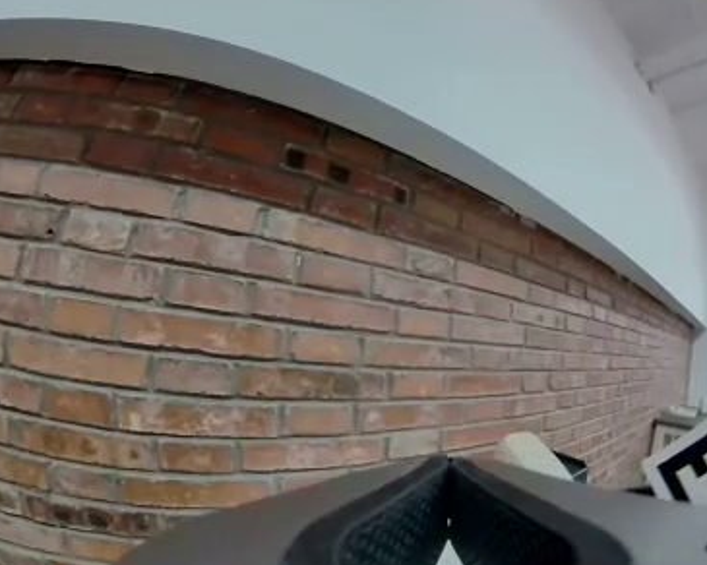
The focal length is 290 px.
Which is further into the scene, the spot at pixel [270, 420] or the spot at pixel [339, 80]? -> The spot at pixel [270, 420] is deeper.
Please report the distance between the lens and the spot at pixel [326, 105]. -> 17 inches.
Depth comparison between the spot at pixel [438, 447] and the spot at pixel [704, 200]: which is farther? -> The farther one is the spot at pixel [704, 200].
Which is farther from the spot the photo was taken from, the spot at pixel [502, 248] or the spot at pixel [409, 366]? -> The spot at pixel [502, 248] is more distant.
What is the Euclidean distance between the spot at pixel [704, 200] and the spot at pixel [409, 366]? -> Approximately 145 inches.
